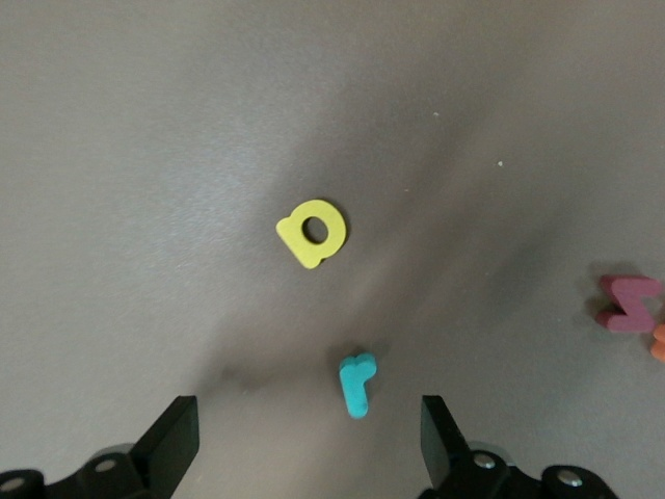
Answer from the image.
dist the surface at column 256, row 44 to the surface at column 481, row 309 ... 14.7 centimetres
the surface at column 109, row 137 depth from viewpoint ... 16.4 centimetres
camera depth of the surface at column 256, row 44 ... 16.1 centimetres
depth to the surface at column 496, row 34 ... 16.3 centimetres
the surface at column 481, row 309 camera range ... 17.9 centimetres
